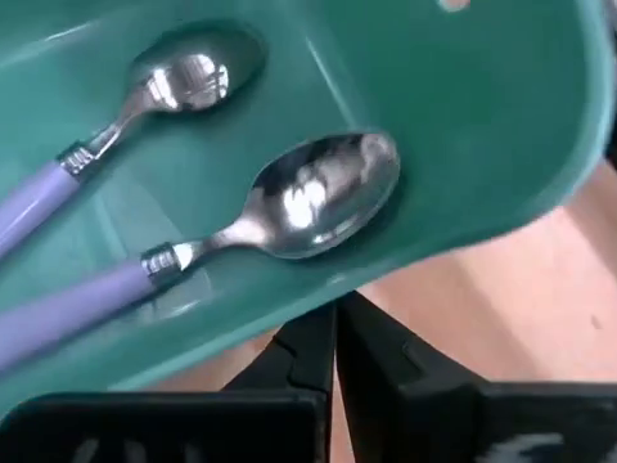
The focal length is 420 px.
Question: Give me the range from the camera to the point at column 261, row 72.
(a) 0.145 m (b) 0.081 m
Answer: a

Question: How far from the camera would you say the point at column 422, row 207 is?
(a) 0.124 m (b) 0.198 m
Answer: a

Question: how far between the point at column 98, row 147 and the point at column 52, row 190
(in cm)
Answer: 2.0 cm

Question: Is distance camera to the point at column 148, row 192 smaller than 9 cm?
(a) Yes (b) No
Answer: b

